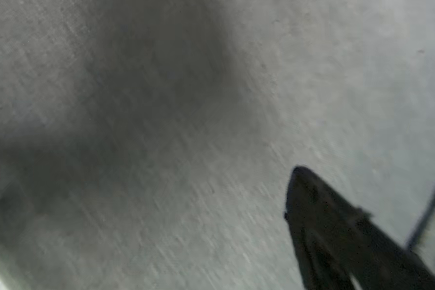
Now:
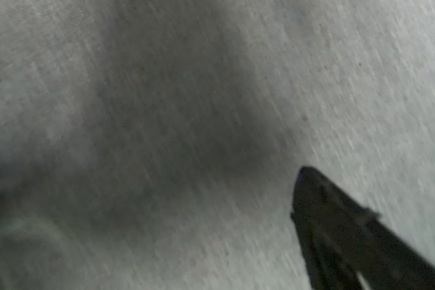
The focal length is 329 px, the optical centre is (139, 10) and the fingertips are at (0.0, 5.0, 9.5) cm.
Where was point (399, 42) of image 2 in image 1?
out of view
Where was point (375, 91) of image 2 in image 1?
[324, 35]
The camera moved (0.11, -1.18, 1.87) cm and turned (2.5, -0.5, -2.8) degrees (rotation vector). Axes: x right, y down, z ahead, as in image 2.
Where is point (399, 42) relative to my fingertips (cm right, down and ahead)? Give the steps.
In image 1: out of view, so can't triangulate
Depth: about 13.1 cm
Right of the camera = (x - centre x) * depth / focal length = (399 - 139) * 13.1 / 329 = 10.4 cm
Down from the camera = (y - centre y) * depth / focal length = (42 - 10) * 13.1 / 329 = 1.3 cm
Offset = (right, down, depth) - fingertips = (10.4, 1.3, 13.1) - (0.0, 5.0, 9.5) = (10.4, -3.7, 3.6) cm
Would the fingertips close on that exact spot? no
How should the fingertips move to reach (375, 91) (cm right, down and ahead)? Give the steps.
In image 1: (324, 35)
Lens distortion: small, but non-square pixels can throw off triangulation
Depth: about 12.7 cm
Right of the camera: about 9.1 cm
Down from the camera: about 2.9 cm
Offset = (right, down, depth) - fingertips = (9.1, 2.9, 12.7) - (0.0, 5.0, 9.5) = (9.1, -2.1, 3.2) cm
Would the fingertips close on that exact spot? no
